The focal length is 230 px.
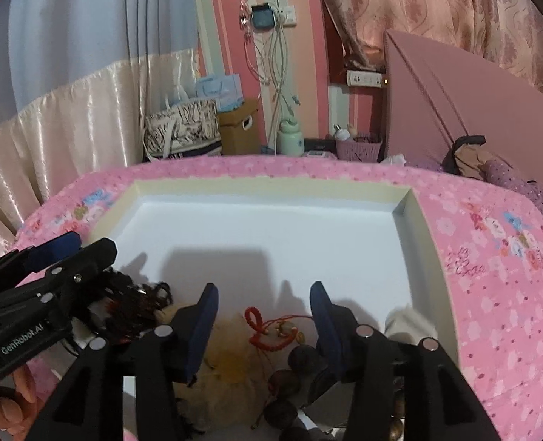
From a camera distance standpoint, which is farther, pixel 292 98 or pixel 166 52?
pixel 292 98

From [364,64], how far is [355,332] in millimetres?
969

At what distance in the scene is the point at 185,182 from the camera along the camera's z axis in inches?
9.66

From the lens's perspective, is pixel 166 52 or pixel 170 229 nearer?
pixel 170 229

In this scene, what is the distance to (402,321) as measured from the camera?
0.274 ft

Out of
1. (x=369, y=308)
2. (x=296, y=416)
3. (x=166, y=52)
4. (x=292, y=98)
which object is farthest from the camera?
(x=292, y=98)

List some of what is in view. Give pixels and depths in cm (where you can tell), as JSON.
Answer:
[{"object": "dark wooden bead bracelet", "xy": [288, 400]}, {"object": "cardboard box", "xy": [239, 127], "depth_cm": 79.0}, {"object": "red knotted cord", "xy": [263, 330]}, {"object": "yellow mesh pouch", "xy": [229, 378]}]

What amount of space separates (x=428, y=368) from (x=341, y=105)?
982 millimetres

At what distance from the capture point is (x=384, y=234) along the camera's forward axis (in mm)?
198

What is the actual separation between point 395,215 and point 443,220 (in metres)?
0.057

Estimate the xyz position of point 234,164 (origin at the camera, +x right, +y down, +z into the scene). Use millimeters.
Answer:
(-51, -78, 315)

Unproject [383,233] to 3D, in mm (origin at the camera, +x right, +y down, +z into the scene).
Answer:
(104, 11, 199)

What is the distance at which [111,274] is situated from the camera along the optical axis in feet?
0.447

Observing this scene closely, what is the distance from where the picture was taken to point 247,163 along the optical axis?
310mm

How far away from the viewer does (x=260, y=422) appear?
0.090 metres

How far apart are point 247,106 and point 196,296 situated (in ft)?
2.671

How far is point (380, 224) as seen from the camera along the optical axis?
0.207 metres

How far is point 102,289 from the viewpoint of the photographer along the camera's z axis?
0.121 m
